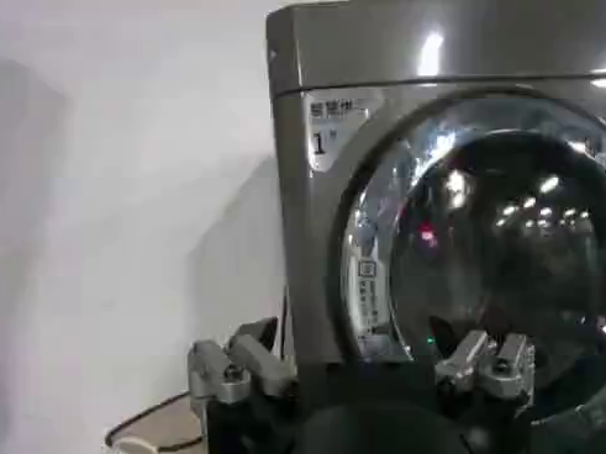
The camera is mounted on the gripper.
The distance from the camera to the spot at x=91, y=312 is 1.249 m.
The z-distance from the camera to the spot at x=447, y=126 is 0.609 m.
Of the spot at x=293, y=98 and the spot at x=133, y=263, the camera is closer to the spot at x=293, y=98.
